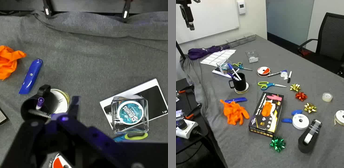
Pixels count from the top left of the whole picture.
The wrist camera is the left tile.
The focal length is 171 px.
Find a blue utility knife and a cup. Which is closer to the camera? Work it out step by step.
Blue utility knife: pixel (31, 76), depth ~ 56.6 cm
Cup: pixel (26, 105), depth ~ 48.2 cm
Compare the depths: 48.2 < 56.6
Closer to the camera: cup
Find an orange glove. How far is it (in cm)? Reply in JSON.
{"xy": [2, 62], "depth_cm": 53.3}
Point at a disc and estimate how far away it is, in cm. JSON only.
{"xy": [61, 101], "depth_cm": 56.1}
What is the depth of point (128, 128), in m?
0.543
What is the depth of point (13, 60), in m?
0.529
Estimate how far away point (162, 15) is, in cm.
50.9
